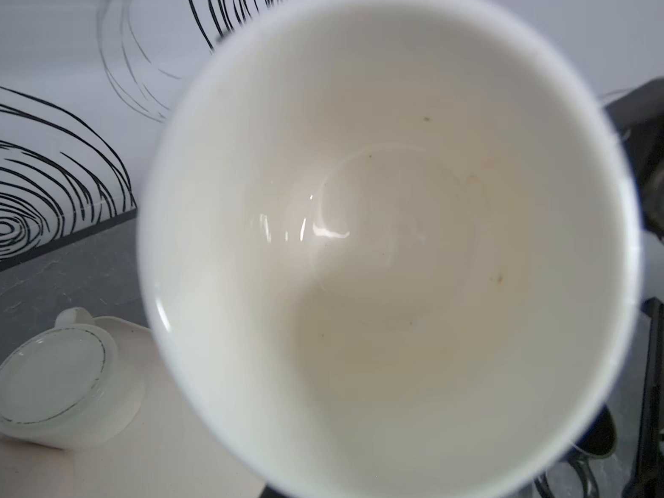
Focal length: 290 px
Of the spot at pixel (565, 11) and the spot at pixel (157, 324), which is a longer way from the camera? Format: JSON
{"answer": "spot at pixel (565, 11)"}
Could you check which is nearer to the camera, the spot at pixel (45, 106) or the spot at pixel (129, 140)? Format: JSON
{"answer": "spot at pixel (45, 106)"}
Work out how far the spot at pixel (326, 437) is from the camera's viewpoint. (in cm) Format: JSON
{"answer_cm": 7.3}
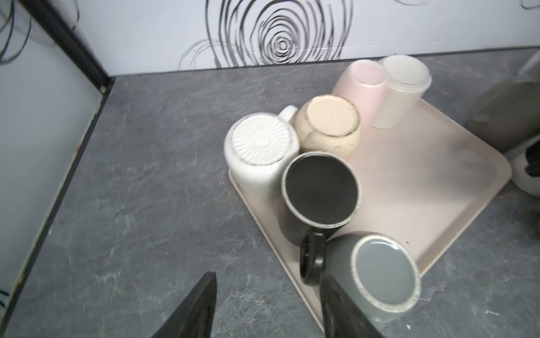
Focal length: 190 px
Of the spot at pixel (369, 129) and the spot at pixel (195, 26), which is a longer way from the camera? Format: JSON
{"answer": "spot at pixel (195, 26)"}
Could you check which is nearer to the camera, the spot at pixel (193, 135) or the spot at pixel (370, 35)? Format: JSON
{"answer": "spot at pixel (193, 135)"}
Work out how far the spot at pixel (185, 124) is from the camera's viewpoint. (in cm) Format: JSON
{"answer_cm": 35.9}
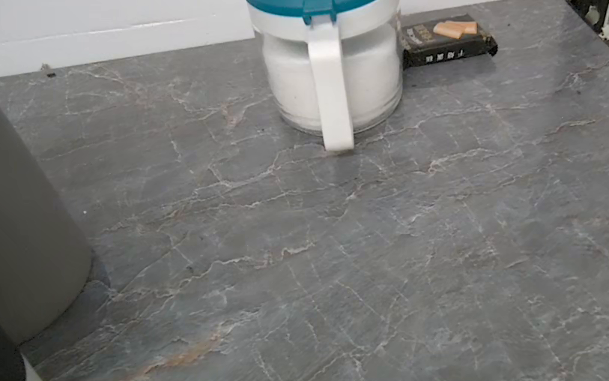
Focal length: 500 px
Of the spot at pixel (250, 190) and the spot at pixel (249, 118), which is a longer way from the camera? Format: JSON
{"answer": "spot at pixel (249, 118)"}
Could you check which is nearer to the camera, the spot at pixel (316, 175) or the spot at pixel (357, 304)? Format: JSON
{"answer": "spot at pixel (357, 304)"}
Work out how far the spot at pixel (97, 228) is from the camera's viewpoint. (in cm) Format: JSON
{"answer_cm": 29.7}
